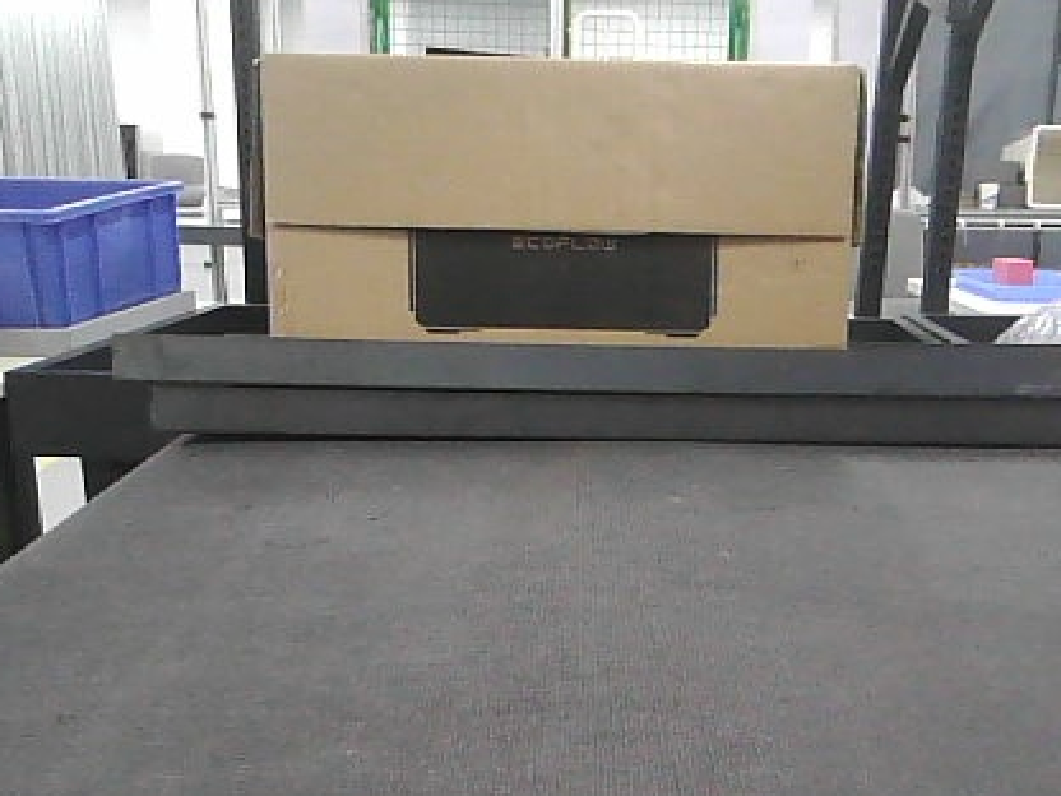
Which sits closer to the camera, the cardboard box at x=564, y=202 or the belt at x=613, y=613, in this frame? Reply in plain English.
Looking at the cardboard box at x=564, y=202 and the belt at x=613, y=613, what sits nearer the lens is the belt.
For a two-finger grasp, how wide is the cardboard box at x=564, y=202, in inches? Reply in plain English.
In reality, the cardboard box at x=564, y=202 is 8.2 inches wide.
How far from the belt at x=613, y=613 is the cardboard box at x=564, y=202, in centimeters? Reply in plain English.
Taking depth into account, the cardboard box at x=564, y=202 and the belt at x=613, y=613 are 42.9 centimeters apart.
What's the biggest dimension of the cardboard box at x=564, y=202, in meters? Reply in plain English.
Along its longest axis, the cardboard box at x=564, y=202 measures 0.451 meters.
